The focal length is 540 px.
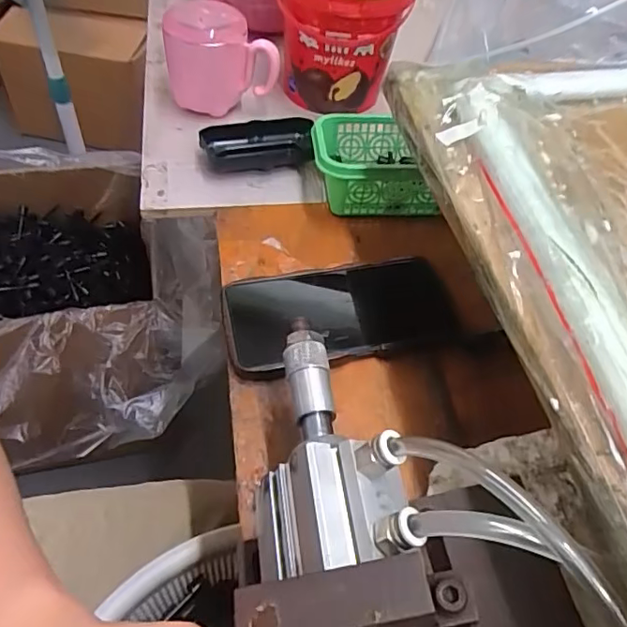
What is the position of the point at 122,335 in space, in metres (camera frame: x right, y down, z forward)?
(-0.249, 0.027, 0.695)

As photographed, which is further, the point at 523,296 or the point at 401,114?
the point at 401,114

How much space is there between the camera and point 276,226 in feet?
1.497

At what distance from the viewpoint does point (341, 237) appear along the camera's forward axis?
1.473ft

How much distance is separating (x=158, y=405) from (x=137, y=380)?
5.9 centimetres

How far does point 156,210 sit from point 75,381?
1.188 ft

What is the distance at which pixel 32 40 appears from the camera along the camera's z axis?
1.377 m

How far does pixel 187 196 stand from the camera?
0.463m

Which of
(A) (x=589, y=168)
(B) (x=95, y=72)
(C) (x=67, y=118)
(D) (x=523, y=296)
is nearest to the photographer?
(D) (x=523, y=296)

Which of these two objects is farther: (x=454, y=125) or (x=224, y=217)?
(x=224, y=217)

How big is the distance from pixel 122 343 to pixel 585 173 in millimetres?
573

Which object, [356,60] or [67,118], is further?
[67,118]

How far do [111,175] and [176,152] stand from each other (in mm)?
430

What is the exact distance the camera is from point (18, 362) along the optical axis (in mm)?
664

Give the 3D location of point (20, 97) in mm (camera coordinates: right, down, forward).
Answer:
(-871, -640, 1536)

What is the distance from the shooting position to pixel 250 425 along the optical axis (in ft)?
1.129

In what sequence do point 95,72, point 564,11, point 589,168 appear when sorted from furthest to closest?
point 95,72 → point 564,11 → point 589,168

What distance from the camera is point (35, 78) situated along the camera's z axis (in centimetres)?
146.0

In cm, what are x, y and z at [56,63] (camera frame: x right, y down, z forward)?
(-51.0, -49.7, 102.4)

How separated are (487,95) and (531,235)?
120mm

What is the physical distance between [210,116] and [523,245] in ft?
1.287

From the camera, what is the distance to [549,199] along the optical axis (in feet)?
0.907

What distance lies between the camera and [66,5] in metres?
1.393
